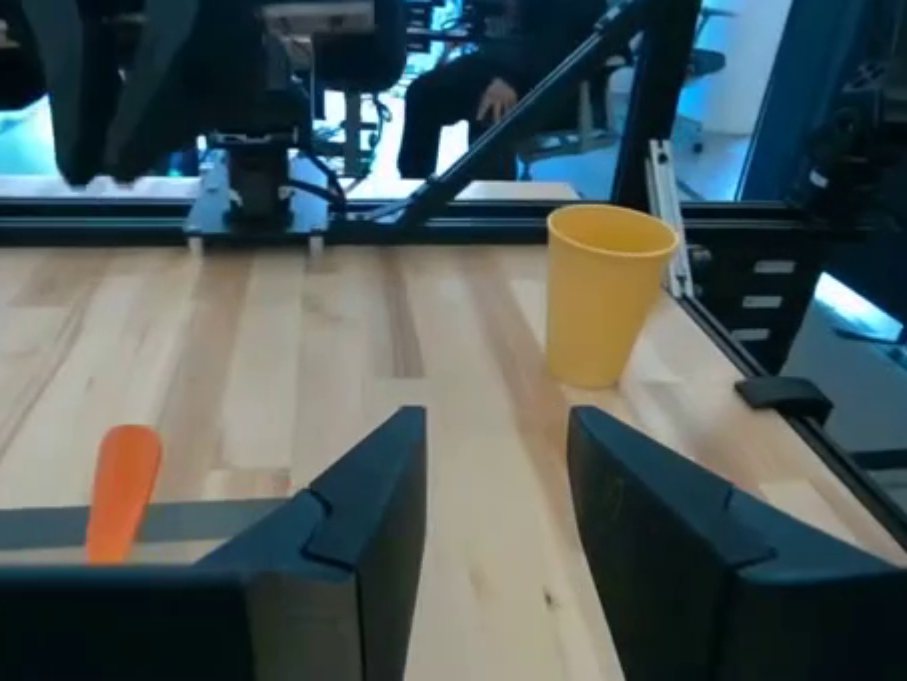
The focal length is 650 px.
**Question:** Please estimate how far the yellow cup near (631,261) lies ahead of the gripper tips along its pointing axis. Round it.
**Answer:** Around 27 cm forward.

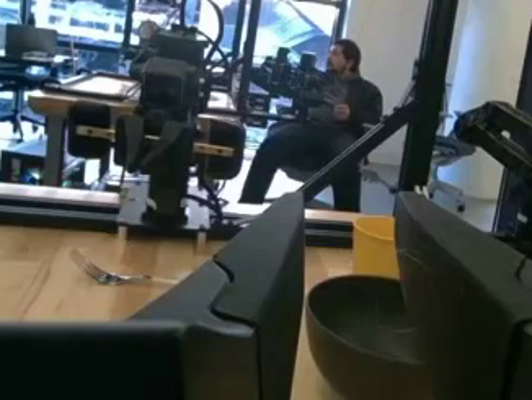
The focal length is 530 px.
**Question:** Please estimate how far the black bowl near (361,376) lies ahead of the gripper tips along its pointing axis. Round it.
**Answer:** Around 21 cm forward.

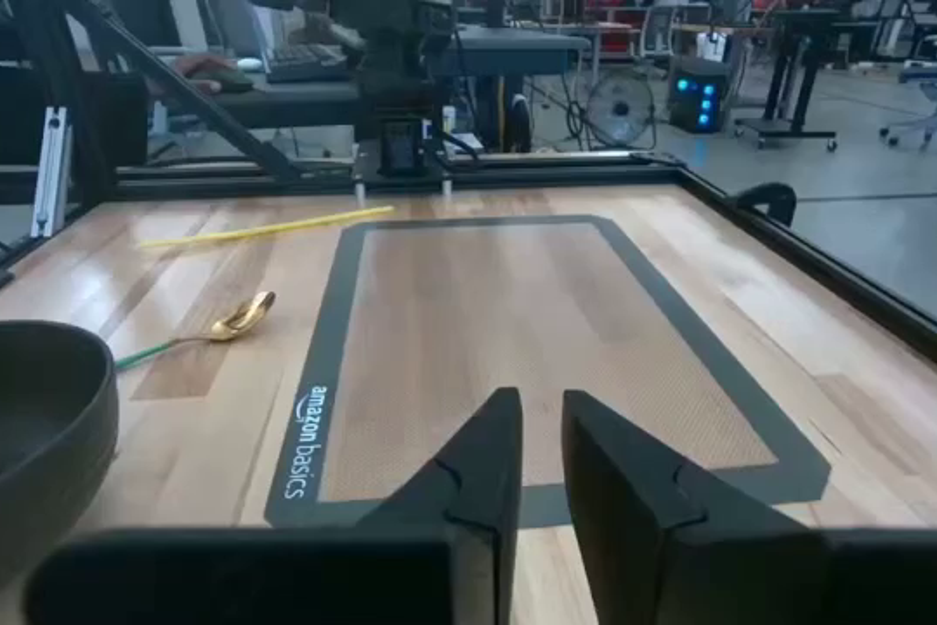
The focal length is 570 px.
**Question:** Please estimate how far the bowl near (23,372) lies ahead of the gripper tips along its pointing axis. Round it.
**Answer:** Around 15 cm forward.

